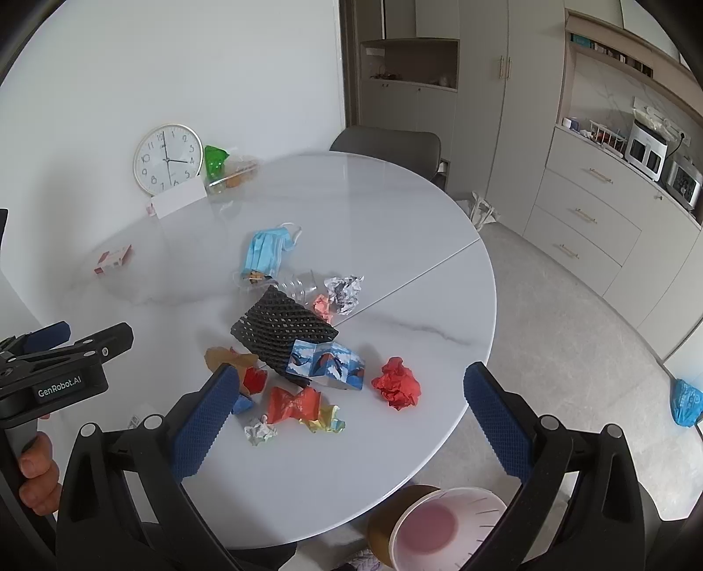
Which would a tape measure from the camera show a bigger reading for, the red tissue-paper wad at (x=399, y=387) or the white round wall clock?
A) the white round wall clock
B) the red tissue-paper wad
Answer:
A
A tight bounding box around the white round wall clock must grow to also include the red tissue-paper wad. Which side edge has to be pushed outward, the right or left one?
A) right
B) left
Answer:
A
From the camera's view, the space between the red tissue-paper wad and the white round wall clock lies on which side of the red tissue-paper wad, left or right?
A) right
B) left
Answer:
B
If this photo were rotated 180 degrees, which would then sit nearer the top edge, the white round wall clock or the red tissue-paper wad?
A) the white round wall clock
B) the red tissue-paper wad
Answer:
B
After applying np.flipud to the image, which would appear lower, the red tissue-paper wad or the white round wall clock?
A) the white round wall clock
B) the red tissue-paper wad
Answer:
A
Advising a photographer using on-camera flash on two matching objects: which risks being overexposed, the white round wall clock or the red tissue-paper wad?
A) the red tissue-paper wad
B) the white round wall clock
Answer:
A
